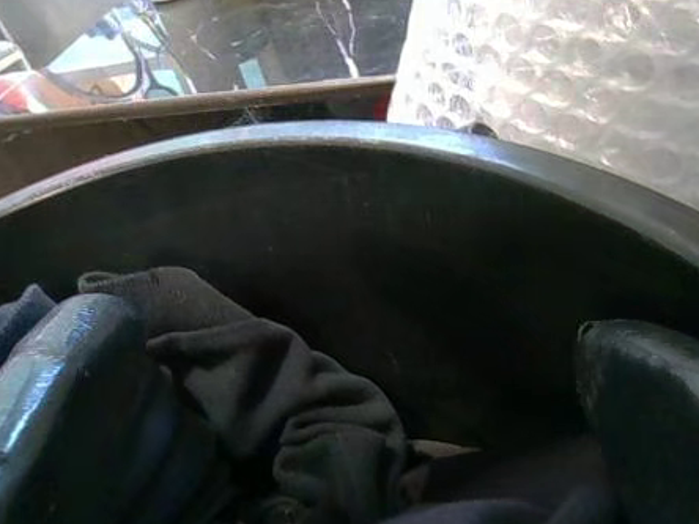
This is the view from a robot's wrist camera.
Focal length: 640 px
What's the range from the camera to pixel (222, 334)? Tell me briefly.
18.6 cm or so.
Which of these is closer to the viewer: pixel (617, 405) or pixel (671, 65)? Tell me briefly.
Pixel (617, 405), it seems.
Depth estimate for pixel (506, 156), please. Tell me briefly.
It's 12.6 cm away.
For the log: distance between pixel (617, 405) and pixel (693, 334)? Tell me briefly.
Around 2.7 cm, point to point.
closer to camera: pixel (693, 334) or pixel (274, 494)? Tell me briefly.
Closer: pixel (693, 334)
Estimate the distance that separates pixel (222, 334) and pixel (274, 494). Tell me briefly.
About 5.1 cm.
